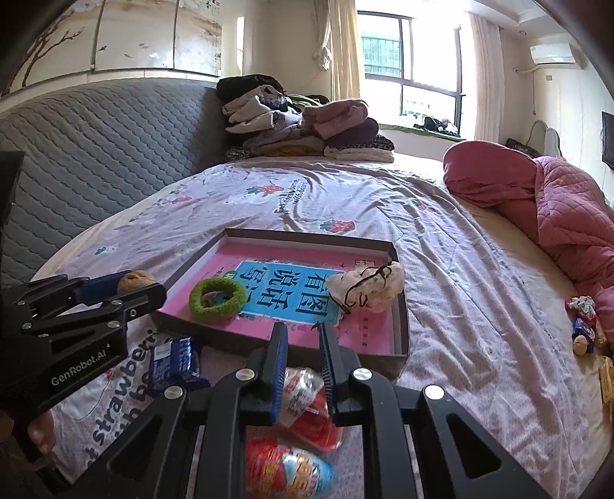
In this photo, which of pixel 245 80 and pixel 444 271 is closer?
pixel 444 271

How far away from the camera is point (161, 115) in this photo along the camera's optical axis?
2.488ft

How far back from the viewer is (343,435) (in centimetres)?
15.4

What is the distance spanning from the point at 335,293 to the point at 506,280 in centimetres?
32.2

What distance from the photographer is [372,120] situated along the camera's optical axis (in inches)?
40.97

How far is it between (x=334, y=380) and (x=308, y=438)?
9.3 centimetres

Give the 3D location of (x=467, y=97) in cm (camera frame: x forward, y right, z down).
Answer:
(200.3, 224.4, -236.3)

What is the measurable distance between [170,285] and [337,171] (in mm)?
716

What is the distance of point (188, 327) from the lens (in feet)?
0.75

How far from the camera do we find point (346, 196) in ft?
1.99

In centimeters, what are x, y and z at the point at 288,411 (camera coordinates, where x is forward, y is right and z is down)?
(13.8, -1.1, 9.6)

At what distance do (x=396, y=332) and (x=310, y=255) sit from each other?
19.5 cm

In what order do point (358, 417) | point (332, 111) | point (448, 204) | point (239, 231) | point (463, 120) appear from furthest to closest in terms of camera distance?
point (463, 120), point (332, 111), point (448, 204), point (239, 231), point (358, 417)

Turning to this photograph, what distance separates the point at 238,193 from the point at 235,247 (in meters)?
0.30

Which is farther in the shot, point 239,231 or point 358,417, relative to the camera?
point 239,231

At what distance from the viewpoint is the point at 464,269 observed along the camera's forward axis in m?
0.34

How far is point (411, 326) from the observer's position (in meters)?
0.25

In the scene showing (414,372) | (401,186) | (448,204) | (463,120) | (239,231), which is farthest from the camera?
(463,120)

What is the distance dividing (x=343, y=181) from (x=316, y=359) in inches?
25.28

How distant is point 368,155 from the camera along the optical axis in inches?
43.78

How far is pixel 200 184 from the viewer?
2.468ft

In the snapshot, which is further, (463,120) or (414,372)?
(463,120)

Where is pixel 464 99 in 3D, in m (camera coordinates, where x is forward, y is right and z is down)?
(2.127, 2.287, -2.422)
